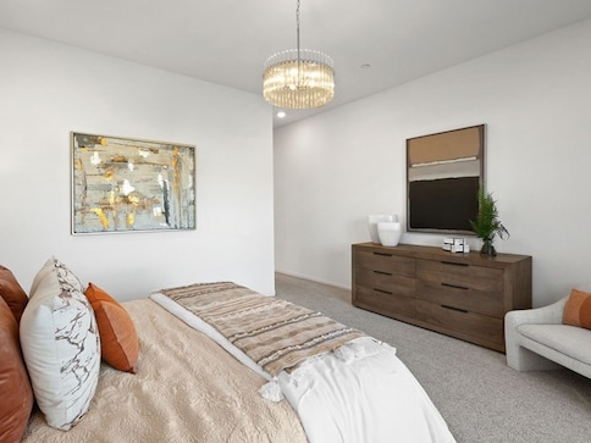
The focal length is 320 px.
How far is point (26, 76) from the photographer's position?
275cm

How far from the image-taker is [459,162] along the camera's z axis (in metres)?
3.63

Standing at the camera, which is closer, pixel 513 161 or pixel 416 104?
pixel 513 161

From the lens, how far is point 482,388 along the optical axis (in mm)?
2278

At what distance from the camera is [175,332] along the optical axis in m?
1.72

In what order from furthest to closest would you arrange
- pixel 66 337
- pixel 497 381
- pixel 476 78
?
pixel 476 78 → pixel 497 381 → pixel 66 337

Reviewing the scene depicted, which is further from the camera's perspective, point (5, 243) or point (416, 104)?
point (416, 104)

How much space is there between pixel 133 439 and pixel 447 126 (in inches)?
158

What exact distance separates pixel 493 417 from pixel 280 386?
1579mm

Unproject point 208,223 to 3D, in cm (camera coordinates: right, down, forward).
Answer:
(-109, 3, 389)

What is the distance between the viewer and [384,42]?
307 centimetres

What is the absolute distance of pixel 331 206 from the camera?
205 inches

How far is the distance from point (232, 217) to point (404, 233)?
224 centimetres

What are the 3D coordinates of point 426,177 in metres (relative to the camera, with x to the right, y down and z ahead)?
(1.58, -0.53, 3.91)

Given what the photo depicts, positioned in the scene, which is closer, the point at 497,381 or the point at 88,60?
the point at 497,381

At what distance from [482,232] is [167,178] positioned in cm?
333

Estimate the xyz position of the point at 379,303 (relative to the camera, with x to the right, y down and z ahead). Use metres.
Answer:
(0.99, 0.98, 3.85)

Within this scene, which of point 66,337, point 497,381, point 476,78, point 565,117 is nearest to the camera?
point 66,337

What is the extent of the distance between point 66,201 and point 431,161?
3.95 metres

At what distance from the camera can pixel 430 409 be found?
4.47 feet

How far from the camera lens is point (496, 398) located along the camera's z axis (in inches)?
85.1

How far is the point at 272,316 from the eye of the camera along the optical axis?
1840 millimetres

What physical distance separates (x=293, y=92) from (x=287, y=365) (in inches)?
71.1
